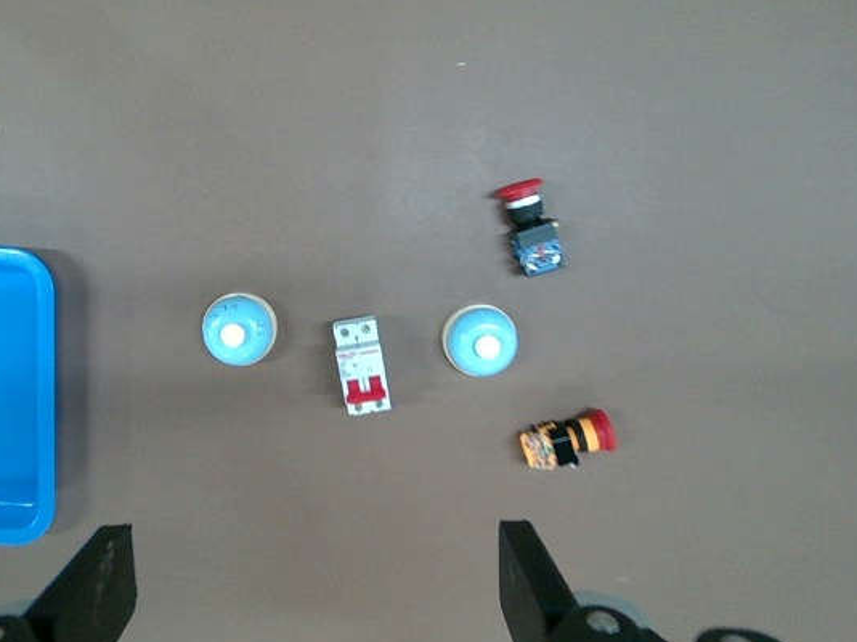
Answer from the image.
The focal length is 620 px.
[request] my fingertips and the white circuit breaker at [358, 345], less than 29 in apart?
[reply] Yes.
